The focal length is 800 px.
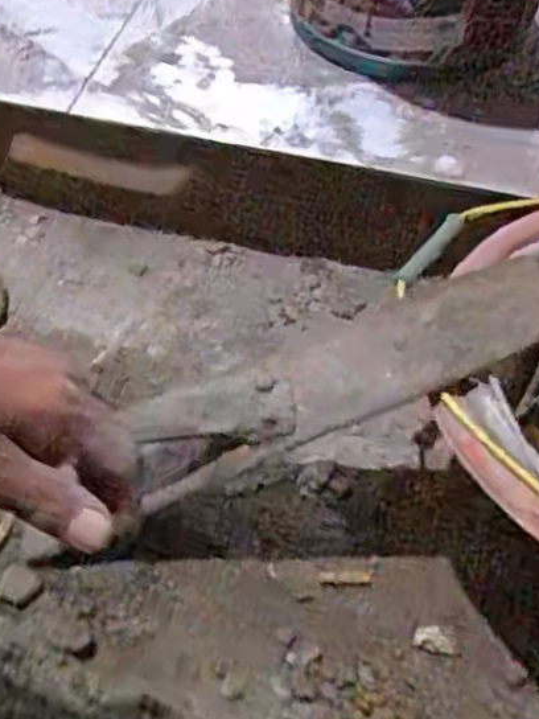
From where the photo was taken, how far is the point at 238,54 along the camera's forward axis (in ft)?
2.815

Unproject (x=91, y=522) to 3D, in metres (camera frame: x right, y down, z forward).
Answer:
(-0.076, 0.069, 0.341)

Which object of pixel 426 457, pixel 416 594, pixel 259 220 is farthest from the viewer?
pixel 259 220

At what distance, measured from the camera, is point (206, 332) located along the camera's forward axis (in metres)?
0.792

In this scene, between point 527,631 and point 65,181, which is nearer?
point 527,631

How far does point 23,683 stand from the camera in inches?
23.85

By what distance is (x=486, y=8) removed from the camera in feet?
2.593

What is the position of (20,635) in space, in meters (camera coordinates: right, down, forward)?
(-0.195, 0.213, 0.627)

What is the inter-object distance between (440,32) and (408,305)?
0.369m

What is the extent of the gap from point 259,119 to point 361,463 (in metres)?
0.346

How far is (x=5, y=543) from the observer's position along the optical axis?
654mm

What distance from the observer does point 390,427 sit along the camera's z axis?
764 millimetres

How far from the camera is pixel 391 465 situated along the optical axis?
745 millimetres

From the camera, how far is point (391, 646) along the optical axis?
0.643 m

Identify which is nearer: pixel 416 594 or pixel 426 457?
pixel 416 594

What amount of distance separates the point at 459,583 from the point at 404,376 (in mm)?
199

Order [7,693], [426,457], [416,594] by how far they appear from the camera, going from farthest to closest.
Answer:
[426,457] → [416,594] → [7,693]

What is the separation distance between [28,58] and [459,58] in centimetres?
46.7

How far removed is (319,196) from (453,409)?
0.333 m

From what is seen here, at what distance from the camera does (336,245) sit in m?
0.853

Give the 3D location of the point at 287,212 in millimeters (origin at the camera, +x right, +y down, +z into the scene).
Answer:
(18, -158, 843)

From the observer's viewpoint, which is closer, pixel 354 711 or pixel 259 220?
pixel 354 711

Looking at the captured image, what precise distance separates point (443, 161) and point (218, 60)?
0.906ft
